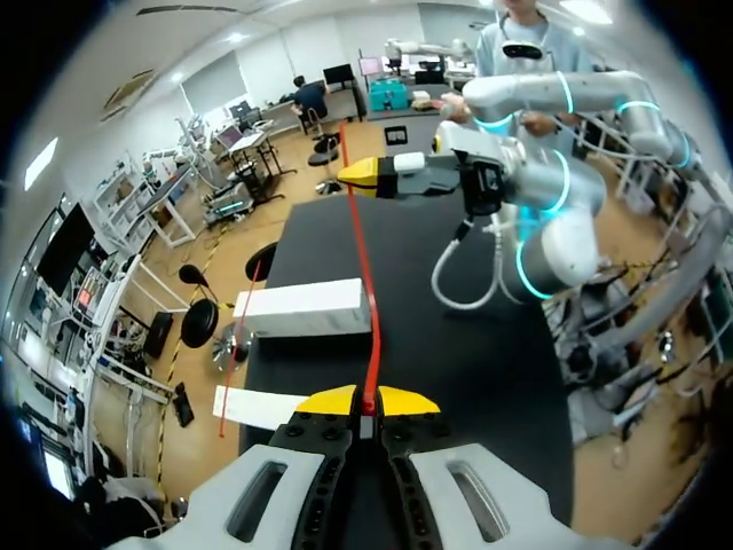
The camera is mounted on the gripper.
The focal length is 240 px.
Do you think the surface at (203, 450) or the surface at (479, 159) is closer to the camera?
The surface at (479, 159)

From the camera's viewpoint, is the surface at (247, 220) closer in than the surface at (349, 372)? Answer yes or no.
No

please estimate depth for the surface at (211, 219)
2.391 m

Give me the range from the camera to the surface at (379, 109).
1.518 m

